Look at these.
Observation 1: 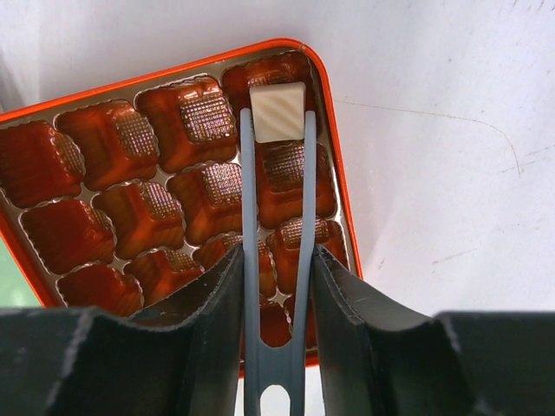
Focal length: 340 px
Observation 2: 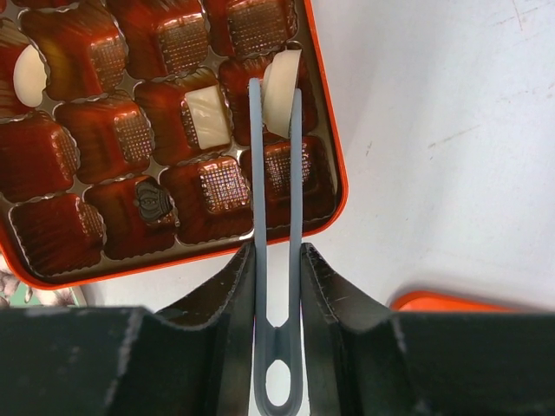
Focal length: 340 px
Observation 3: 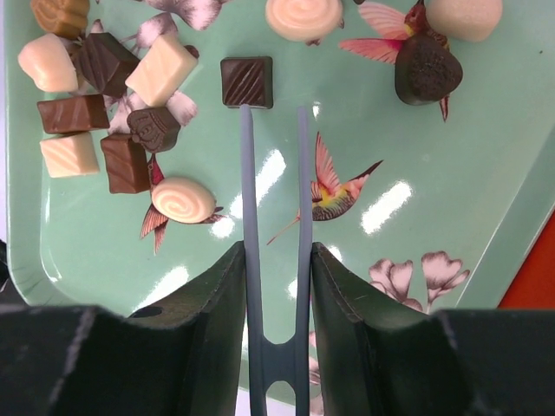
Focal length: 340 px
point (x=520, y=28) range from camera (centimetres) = 16.2
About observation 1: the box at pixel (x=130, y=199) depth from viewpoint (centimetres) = 18.6
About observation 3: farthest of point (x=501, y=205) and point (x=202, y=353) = point (x=501, y=205)
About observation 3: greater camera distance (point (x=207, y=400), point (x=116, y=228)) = point (x=116, y=228)
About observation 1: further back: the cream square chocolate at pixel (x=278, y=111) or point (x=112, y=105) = point (x=112, y=105)
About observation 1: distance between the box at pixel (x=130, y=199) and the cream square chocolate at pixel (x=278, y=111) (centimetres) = 10.1
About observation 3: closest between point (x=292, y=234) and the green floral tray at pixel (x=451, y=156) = green floral tray at pixel (x=451, y=156)
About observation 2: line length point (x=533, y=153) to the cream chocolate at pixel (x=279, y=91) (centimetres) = 17.0
